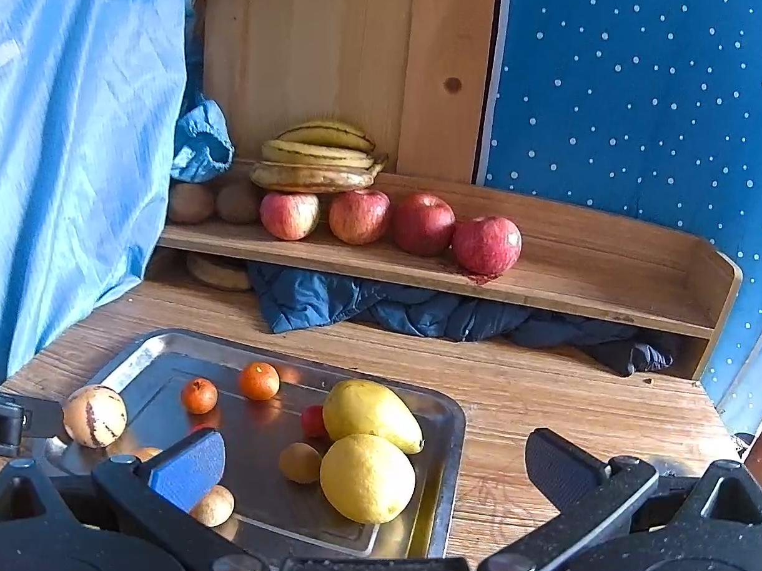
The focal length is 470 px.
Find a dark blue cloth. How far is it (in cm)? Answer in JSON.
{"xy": [294, 299], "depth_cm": 46.9}
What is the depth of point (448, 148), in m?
0.495
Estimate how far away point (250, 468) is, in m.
0.311
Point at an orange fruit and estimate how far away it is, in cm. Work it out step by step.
Pixel: (260, 379)
Edge pixels: (238, 381), (279, 381)
Size in pixels = 279 - 238 = 41 px
Actual size ≈ 3.4 cm
Depth = focal length × actual size / size in pixels = 470 × 3.4 / 41 = 39.0 cm
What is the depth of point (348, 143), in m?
0.495
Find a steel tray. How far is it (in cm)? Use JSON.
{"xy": [280, 519], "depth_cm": 27.7}
